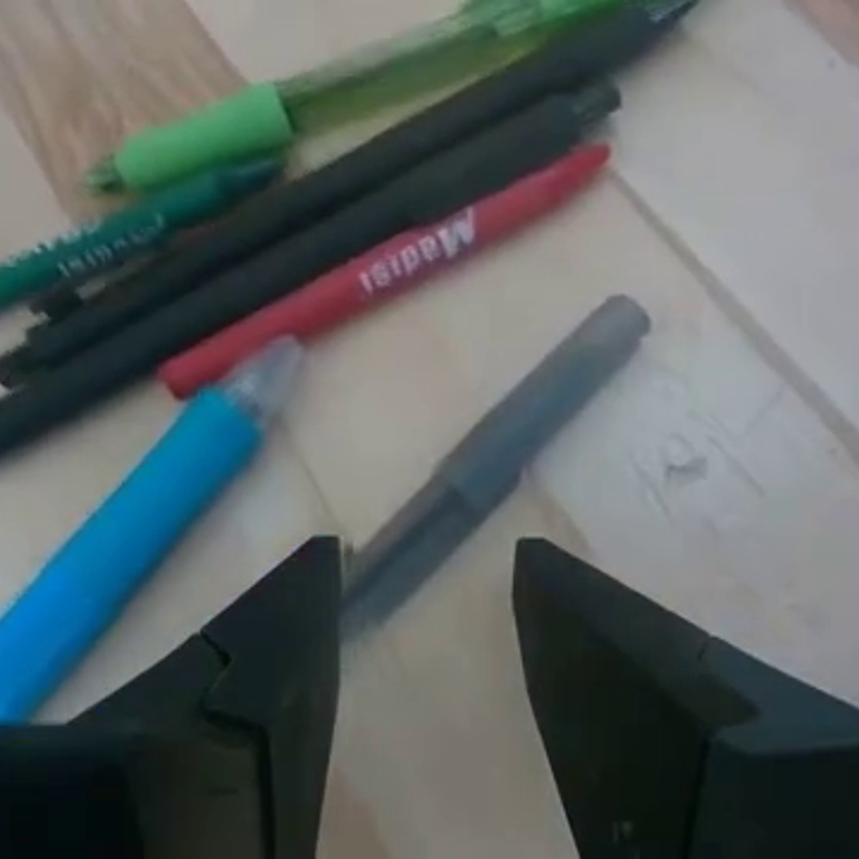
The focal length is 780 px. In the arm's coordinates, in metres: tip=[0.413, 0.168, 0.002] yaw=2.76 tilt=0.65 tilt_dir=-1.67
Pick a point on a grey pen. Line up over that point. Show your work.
Grey pen: pixel (497, 461)
Spot straight below the gripper: (444, 571)
Gap right in the picture ≈ 0.009 m
Gap up in the picture ≈ 0.018 m
Picture right, in the arm's axes = (cos(yaw), sin(yaw)) = (cos(2.76), sin(2.76)) = (-0.928, 0.372)
Picture up, in the arm's axes = (-sin(yaw), cos(yaw)) = (-0.372, -0.928)
Move = gap right × picture right + gap up × picture up = 0.009 × (-0.928, 0.372) + 0.018 × (-0.372, -0.928) = (-0.015, -0.013) m
Goal = tip + move = (0.413, 0.168) + (-0.015, -0.013) = (0.398, 0.155) m
Length of the move = √((-0.015)² + (-0.013)²) = 0.01985 m
Lined up before moving (within 0.02 m)? 0.01985 < 0.02, so yes
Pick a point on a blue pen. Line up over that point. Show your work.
Blue pen: pixel (106, 581)
Spot straight below the gripper: (444, 571)
Gap right in the picture ≈ -0.054 m
Gap up in the picture ≈ -0.001 m
Picture right, in the arm's axes = (cos(yaw), sin(yaw)) = (cos(2.76), sin(2.76)) = (-0.928, 0.372)
Picture up, in the arm's axes = (-sin(yaw), cos(yaw)) = (-0.372, -0.928)
Move = gap right × picture right + gap up × picture up = -0.054 × (-0.928, 0.372) + (-0.001) × (-0.372, -0.928) = (0.050, -0.019) m
Goal = tip + move = (0.413, 0.168) + (0.050, -0.019) = (0.463, 0.149) m
Length of the move = √(0.050² + (-0.019)²) = 0.053 m
Lined up before moving (within 0.02 m)? 0.053 ≥ 0.02, so no
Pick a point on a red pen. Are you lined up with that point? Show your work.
Red pen: pixel (390, 270)
Spot straight below the gripper: (444, 571)
Gap right in the picture ≈ -0.008 m
Gap up in the picture ≈ 0.053 m
Picture right, in the arm's axes = (cos(yaw), sin(yaw)) = (cos(2.76), sin(2.76)) = (-0.928, 0.372)
Picture up, in the arm's axes = (-sin(yaw), cos(yaw)) = (-0.372, -0.928)
Move = gap right × picture right + gap up × picture up = -0.008 × (-0.928, 0.372) + 0.053 × (-0.372, -0.928) = (-0.012, -0.052) m
Goal = tip + move = (0.413, 0.168) + (-0.012, -0.052) = (0.401, 0.116) m
Length of the move = √((-0.012)² + (-0.052)²) = 0.053 m
Lined up (within 0.02 m)? 0.053 ≥ 0.02, so no
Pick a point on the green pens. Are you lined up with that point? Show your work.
Green pens: pixel (304, 108)
Spot straight below the gripper: (444, 571)
Gap right in the picture ≈ -0.025 m
Gap up in the picture ≈ 0.090 m
Picture right, in the arm's axes = (cos(yaw), sin(yaw)) = (cos(2.76), sin(2.76)) = (-0.928, 0.372)
Picture up, in the arm's axes = (-sin(yaw), cos(yaw)) = (-0.372, -0.928)
Move = gap right × picture right + gap up × picture up = -0.025 × (-0.928, 0.372) + 0.090 × (-0.372, -0.928) = (-0.010, -0.093) m
Goal = tip + move = (0.413, 0.168) + (-0.010, -0.093) = (0.403, 0.075) m
Length of the move = √((-0.010)² + (-0.093)²) = 0.094 m
Lined up (within 0.02 m)? 0.094 ≥ 0.02, so no
